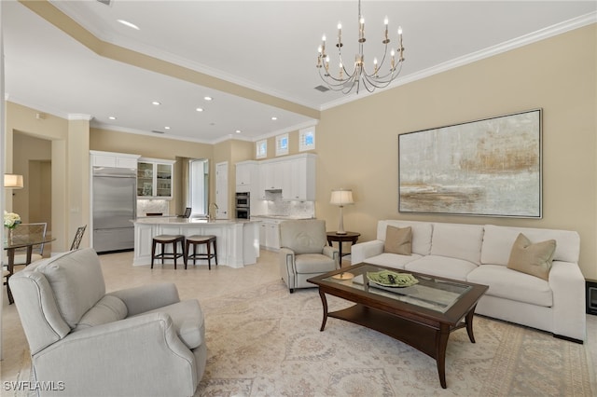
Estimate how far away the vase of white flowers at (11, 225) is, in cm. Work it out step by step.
Edge pixels: (7, 211), (8, 240)
Real size ≈ 35.3 cm
Size in pixels = sqrt((8 - 7)^2 + (240 - 211)^2) = 29 px
Focal length ≈ 280 px
Depth = focal length * real size / size in pixels = 280 * 35.3 / 29 = 340.8 cm
